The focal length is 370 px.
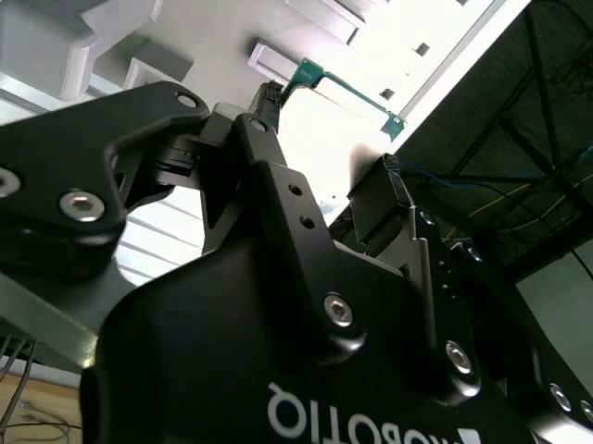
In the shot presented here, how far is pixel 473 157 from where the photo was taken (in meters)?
1.268

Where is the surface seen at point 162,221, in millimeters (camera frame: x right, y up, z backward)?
(-138, -1, -386)

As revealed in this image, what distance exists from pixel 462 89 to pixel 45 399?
1425 millimetres

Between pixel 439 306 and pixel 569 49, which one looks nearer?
pixel 439 306

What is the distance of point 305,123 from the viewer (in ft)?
0.469

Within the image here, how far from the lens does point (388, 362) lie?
0.077 m

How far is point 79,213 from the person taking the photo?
0.062 m

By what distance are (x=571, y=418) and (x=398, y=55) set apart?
0.257 metres

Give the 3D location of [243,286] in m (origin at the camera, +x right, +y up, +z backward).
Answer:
(-0.010, -0.013, -0.074)

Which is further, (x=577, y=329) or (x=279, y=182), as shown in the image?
(x=577, y=329)

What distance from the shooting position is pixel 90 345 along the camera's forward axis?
60mm

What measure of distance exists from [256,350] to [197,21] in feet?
0.827

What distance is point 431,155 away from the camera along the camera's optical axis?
126.0 cm

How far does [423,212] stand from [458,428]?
75mm

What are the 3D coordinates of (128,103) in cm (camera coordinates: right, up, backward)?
(-4.2, 3.0, -9.3)

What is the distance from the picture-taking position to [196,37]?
257mm

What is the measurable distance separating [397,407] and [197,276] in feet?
0.150

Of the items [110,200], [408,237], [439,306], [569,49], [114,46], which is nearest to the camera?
[110,200]

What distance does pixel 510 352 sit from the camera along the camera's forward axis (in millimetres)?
100

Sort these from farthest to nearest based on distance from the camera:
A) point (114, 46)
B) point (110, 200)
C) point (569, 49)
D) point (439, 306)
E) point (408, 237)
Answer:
1. point (569, 49)
2. point (114, 46)
3. point (408, 237)
4. point (439, 306)
5. point (110, 200)

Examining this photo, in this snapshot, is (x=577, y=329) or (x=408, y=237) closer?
(x=408, y=237)

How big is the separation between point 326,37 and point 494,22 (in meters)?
0.121

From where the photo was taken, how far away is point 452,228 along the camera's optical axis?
4.846 feet
